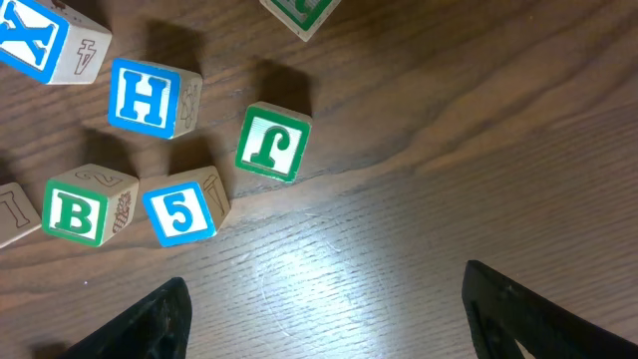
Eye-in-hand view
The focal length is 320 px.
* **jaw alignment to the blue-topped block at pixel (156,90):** Left by 2.8 in, up by 1.9 in.
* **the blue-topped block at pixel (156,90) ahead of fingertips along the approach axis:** 2.9 in.
